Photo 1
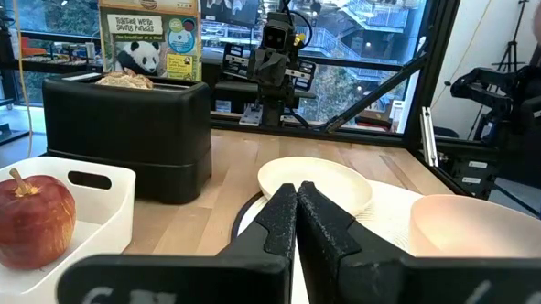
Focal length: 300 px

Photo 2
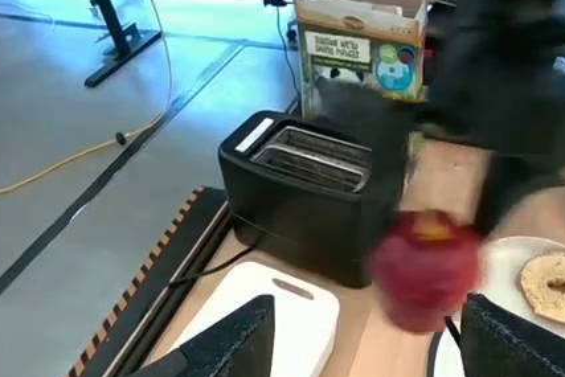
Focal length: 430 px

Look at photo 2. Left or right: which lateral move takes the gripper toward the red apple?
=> right
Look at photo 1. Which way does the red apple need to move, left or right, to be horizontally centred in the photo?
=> right
